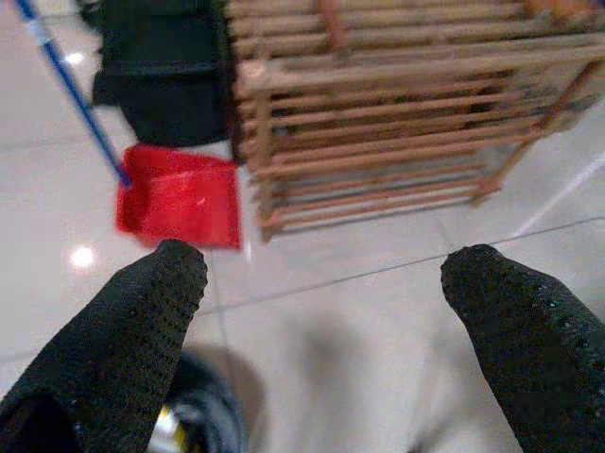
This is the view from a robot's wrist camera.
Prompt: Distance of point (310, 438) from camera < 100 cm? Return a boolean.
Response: True

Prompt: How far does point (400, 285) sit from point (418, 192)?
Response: 22.2 cm

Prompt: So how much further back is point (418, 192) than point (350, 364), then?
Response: 15.9 cm

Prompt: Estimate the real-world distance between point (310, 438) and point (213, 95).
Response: 71.3 cm

